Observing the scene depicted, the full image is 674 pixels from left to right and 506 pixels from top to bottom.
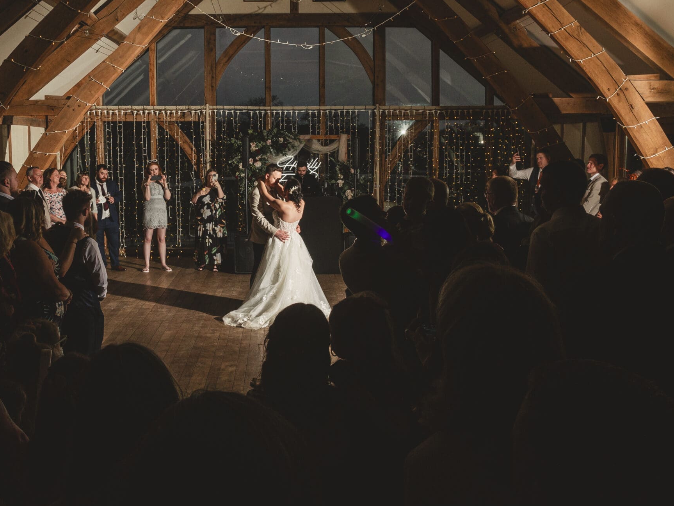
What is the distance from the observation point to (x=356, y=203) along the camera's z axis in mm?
3157

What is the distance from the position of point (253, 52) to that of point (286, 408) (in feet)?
33.1

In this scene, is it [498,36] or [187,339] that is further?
[498,36]

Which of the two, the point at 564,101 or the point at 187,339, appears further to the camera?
the point at 564,101

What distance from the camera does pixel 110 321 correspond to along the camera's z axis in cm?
578

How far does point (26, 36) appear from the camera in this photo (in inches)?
257

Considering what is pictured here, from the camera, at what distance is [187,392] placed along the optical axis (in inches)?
154

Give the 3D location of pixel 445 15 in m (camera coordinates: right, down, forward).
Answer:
(1.38, -3.05, 8.73)

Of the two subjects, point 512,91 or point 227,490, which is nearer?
point 227,490

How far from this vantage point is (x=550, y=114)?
9591mm

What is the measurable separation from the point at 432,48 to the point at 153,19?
4.87m

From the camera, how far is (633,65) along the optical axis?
8770 mm

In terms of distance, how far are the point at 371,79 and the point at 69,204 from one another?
855 centimetres

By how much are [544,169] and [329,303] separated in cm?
385

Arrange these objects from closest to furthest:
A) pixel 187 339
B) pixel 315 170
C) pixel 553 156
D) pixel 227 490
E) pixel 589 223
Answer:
pixel 227 490, pixel 589 223, pixel 187 339, pixel 553 156, pixel 315 170

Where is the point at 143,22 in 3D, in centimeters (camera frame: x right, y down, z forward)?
(-238, -285, 810)

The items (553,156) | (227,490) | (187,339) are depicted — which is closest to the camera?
(227,490)

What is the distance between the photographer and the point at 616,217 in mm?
1988

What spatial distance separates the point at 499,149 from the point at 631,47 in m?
2.96

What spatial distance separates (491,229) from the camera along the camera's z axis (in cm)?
352

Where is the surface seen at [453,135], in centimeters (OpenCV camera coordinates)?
(183, -186, 1082)

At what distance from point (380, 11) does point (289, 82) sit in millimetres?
1836

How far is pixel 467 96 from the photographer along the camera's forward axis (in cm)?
1124
